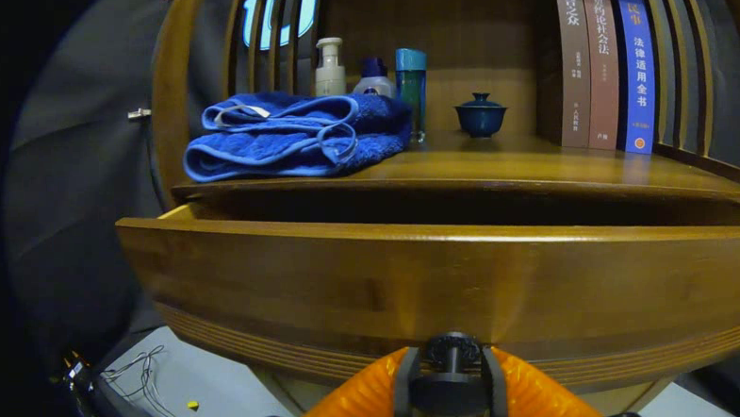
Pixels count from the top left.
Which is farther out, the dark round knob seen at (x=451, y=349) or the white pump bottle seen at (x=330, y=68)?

Probably the white pump bottle.

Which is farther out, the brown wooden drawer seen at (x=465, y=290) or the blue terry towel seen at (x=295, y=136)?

Probably the blue terry towel.

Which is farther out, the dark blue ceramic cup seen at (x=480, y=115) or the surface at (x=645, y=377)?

Probably the dark blue ceramic cup seen at (x=480, y=115).

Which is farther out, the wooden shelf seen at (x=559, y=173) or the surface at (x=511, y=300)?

Probably the wooden shelf seen at (x=559, y=173).

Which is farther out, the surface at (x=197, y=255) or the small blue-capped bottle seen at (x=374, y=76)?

Probably the small blue-capped bottle seen at (x=374, y=76).

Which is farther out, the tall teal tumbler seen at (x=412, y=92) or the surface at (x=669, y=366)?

Probably the tall teal tumbler seen at (x=412, y=92).

